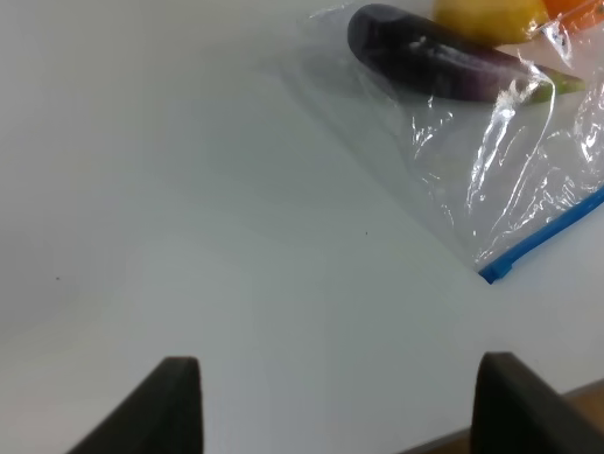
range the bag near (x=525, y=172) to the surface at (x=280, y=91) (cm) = 18.3
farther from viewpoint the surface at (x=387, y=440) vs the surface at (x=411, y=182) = surface at (x=411, y=182)
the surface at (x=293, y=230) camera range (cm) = 45.1
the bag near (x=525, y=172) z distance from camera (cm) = 48.8
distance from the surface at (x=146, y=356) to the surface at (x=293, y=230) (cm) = 11.9
